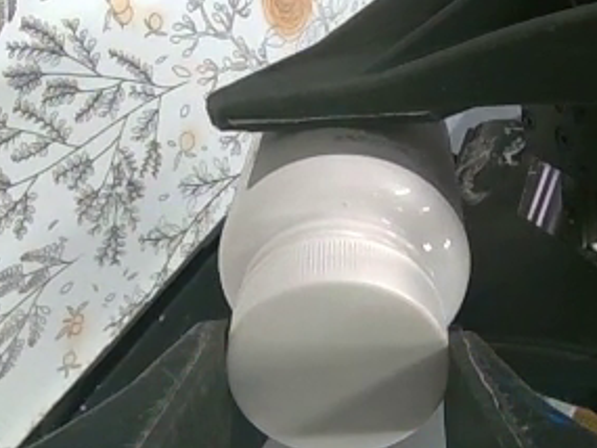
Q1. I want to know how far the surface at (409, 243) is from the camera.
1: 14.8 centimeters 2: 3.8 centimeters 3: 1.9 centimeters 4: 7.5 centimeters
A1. 1

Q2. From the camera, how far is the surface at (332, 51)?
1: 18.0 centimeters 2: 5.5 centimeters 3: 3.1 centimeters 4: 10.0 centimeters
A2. 1

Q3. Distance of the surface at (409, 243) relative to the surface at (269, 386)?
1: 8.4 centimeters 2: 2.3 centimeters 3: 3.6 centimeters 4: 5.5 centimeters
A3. 3

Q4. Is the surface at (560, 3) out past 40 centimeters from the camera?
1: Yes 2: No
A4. 2

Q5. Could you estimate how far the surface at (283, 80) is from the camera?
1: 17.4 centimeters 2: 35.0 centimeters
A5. 1

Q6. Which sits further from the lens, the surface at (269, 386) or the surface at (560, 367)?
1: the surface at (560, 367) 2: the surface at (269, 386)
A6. 1

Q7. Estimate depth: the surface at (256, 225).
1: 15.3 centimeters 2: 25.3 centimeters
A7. 1

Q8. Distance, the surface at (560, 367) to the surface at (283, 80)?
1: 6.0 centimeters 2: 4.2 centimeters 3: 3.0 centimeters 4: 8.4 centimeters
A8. 4

